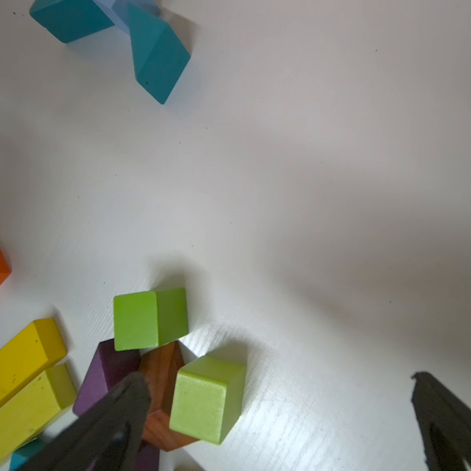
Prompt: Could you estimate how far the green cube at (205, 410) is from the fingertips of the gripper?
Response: It measures 2.6in.

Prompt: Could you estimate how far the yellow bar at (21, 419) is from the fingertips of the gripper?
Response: It measures 8.1in.

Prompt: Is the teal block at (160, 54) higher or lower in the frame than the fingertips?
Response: In the frame, the teal block at (160, 54) appears higher than the fingertips.

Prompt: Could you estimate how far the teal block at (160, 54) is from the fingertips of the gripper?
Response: It measures 8.1in.

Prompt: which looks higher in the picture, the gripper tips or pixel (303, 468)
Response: The gripper tips are higher in the picture.

